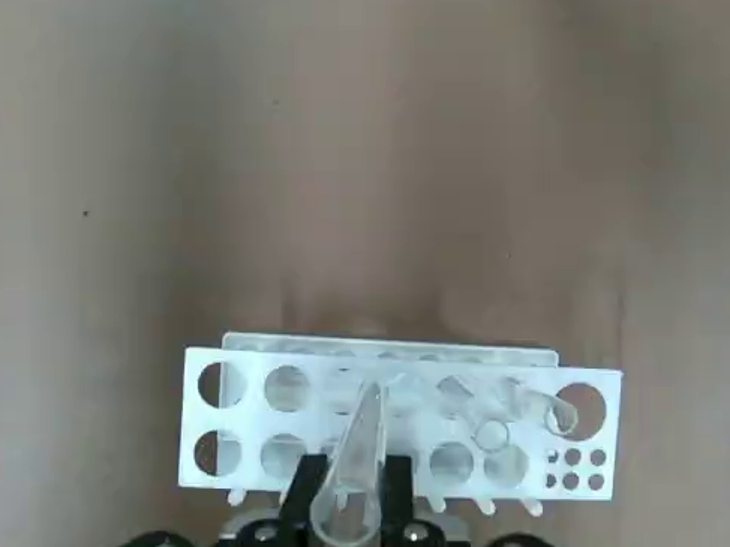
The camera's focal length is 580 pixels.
(1) How far away does the spot at column 415, row 366 sit from the point where this was shot?
Solution: 0.288 meters
(2) How far away does the spot at column 456, row 319 sit from the point where this was shot?
Solution: 0.382 meters
(3) How far away does the spot at column 540, row 468 sit from the point where this was shot?
Solution: 0.289 meters
(4) How far away does the spot at column 718, row 504 sit from the point where this was shot?
Solution: 0.387 meters
